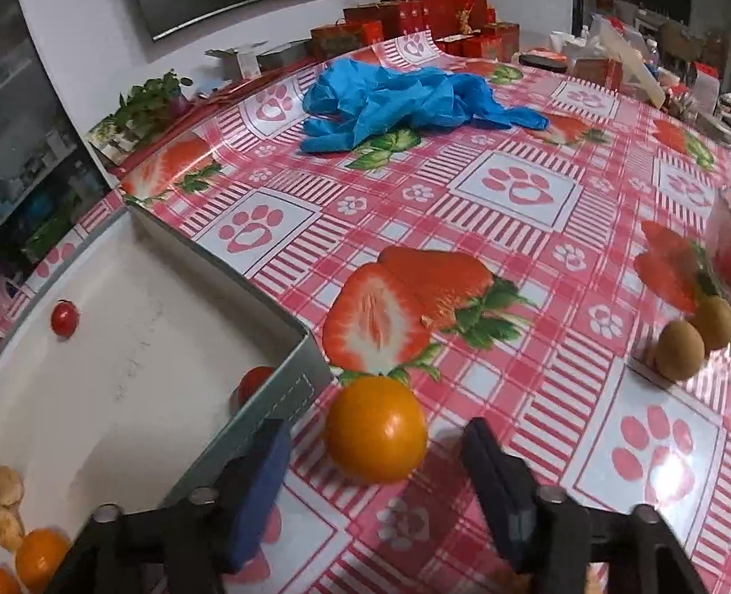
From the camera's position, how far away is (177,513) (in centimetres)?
6.2

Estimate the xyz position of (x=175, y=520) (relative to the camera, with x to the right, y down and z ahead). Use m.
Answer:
(-0.044, 0.049, 0.060)

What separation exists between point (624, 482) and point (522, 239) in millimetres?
130

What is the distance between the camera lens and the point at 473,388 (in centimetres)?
13.0

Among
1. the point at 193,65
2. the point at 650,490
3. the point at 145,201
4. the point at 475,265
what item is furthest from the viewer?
the point at 193,65

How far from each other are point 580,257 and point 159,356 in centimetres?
22.6

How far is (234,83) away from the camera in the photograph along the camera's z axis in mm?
1431

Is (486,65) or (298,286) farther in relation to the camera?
(486,65)

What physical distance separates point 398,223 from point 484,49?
2252 millimetres

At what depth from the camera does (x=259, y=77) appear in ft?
4.566

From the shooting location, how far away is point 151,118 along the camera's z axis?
1.204 meters

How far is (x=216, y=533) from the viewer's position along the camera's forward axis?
0.060 metres

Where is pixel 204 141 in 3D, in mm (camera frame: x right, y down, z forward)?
(-141, -141, 267)

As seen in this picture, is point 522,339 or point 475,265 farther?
point 475,265

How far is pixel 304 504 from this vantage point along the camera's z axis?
4.38 inches

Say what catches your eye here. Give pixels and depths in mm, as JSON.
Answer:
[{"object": "loose orange", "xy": [376, 428], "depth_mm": 97}]

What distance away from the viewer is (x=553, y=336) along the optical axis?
0.451 ft

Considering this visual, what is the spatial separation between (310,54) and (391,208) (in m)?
1.861
